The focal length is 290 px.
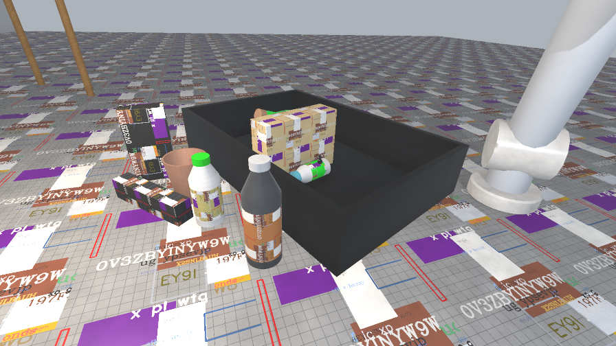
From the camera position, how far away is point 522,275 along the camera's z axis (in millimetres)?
468

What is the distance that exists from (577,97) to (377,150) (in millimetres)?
420

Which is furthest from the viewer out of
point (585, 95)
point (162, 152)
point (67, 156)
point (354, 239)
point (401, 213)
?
point (585, 95)

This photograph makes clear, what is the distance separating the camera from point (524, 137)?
1.825 ft

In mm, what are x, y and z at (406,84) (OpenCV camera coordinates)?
(588, -531, 1717)

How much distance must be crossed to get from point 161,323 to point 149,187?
0.284 metres

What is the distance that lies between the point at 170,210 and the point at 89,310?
0.188m

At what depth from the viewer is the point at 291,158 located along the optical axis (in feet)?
2.210

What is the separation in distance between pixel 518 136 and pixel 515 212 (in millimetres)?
162

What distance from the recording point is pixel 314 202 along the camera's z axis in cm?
43.6

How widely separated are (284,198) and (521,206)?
494 millimetres

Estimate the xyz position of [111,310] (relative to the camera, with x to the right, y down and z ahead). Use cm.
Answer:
(-26.5, 18.6, 39.0)

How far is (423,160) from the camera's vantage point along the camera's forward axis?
707 mm

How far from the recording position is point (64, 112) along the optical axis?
1.067m

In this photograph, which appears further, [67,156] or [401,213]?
[67,156]

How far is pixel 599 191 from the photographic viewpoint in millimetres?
710

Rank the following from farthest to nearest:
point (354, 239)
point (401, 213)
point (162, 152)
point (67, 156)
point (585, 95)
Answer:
point (585, 95) → point (67, 156) → point (162, 152) → point (401, 213) → point (354, 239)

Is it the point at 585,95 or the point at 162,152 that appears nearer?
the point at 162,152

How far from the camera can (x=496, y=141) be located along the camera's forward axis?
0.584 meters

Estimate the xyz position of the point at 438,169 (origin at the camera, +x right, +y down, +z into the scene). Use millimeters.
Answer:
(253, -6, 560)

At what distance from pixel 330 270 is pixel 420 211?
24.3 cm

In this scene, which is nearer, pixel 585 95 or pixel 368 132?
pixel 368 132

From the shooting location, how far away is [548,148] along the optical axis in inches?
21.69
